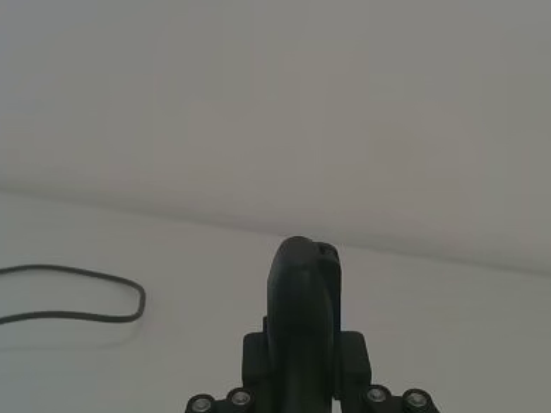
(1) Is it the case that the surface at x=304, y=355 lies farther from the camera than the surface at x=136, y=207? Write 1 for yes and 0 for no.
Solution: 0
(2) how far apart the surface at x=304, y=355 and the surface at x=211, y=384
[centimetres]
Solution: Around 25.3 cm.
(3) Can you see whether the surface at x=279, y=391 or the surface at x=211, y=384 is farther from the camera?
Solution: Farther: the surface at x=211, y=384
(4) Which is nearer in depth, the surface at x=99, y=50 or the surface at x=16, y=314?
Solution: The surface at x=16, y=314, by the look of it.
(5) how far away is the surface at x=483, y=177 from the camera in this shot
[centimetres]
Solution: About 55.1 cm from the camera.
